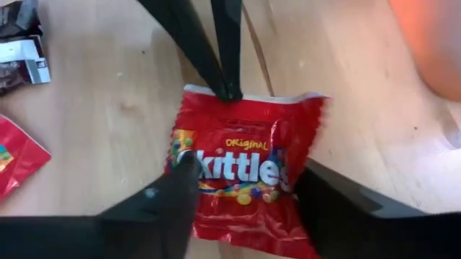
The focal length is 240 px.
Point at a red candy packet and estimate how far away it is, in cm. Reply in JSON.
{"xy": [248, 136], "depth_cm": 10.2}
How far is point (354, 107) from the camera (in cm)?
11.2
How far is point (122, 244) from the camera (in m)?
0.04
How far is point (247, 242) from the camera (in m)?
0.09
